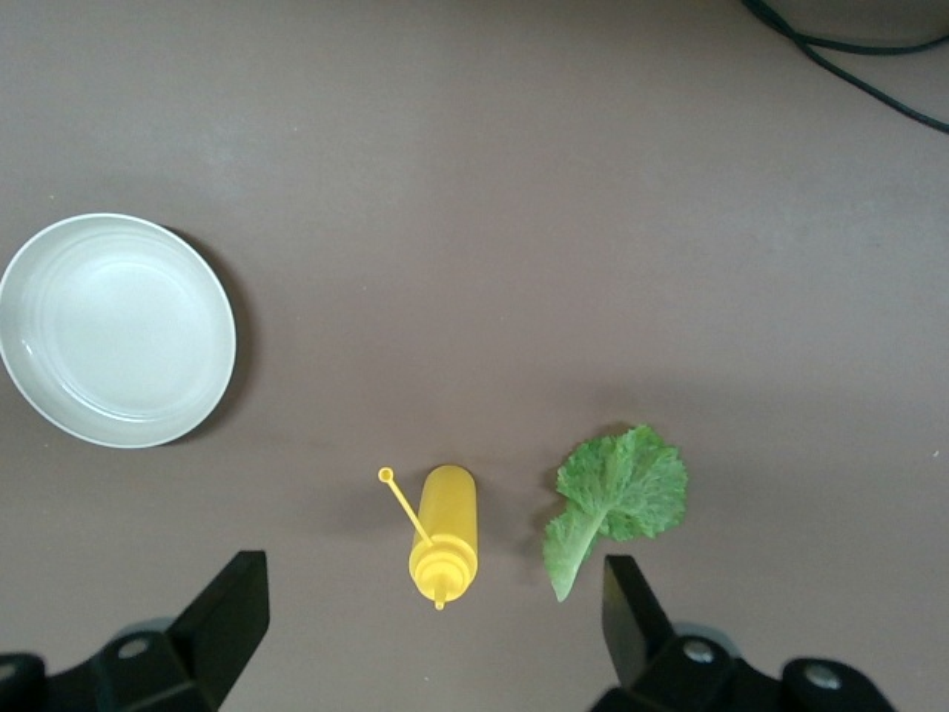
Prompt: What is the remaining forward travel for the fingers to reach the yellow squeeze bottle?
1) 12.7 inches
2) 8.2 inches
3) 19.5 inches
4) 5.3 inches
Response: 2

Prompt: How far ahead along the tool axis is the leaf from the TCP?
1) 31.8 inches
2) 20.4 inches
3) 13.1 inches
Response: 3

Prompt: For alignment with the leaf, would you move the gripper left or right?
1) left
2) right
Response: 2

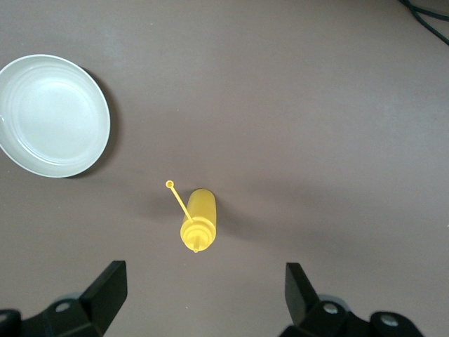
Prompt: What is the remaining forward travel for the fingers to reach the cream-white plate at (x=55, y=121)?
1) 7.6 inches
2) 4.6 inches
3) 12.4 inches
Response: 3

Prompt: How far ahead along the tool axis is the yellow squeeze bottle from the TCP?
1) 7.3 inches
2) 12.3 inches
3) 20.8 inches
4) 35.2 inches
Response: 1

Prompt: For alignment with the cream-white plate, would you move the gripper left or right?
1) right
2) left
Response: 2

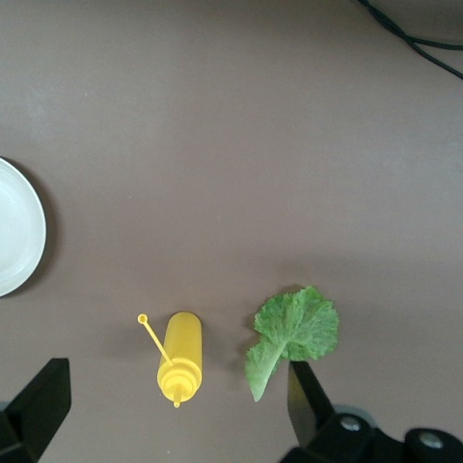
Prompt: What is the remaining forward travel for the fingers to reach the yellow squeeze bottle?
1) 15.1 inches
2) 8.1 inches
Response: 2

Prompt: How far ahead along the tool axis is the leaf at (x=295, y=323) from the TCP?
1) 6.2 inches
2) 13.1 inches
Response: 2

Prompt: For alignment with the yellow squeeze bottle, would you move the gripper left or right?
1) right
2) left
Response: 2

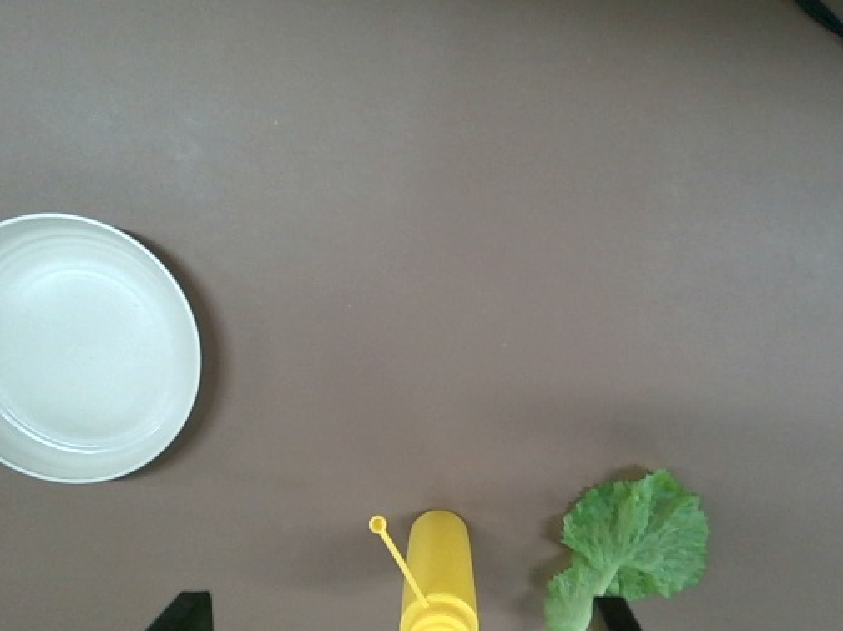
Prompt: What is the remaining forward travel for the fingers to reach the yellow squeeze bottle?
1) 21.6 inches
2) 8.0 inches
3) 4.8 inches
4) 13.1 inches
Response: 2

